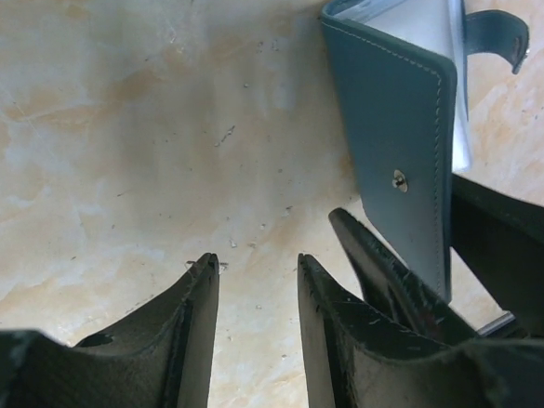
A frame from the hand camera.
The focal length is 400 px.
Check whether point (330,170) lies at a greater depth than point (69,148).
yep
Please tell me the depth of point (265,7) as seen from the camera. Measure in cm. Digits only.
15.0
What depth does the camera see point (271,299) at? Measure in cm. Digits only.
21.8
